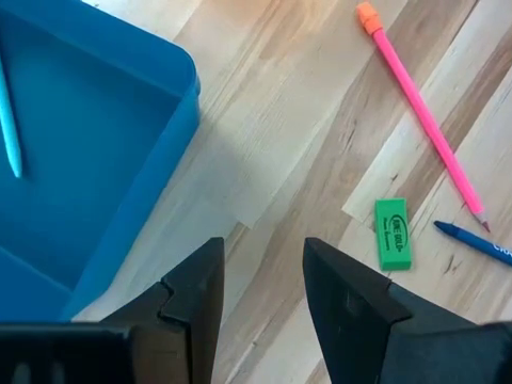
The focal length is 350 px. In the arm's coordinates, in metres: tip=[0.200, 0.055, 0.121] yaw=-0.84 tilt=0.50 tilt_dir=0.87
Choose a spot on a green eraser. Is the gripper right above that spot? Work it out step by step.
Green eraser: at (393, 232)
Going straight down, the gripper lands at: (269, 250)
Error right in the picture ≈ 0.084 m
Error up in the picture ≈ 0.012 m
Picture right, in the arm's axes = (cos(yaw), sin(yaw)) = (cos(-0.84), sin(-0.84)) = (0.667, -0.745)
Picture up, in the arm's axes = (-sin(yaw), cos(yaw)) = (0.745, 0.667)
Move = error right * picture right + error up * picture up = 0.084 * (0.667, -0.745) + 0.012 * (0.745, 0.667) = (0.065, -0.055) m
Goal = tip + move = (0.200, 0.055) + (0.065, -0.055) = (0.265, 0.000) m
Distance to move = sqrt(0.065^2 + (-0.055)^2) = 0.085 m
Lined up (within 0.02 m)? 0.085 >= 0.02, so no
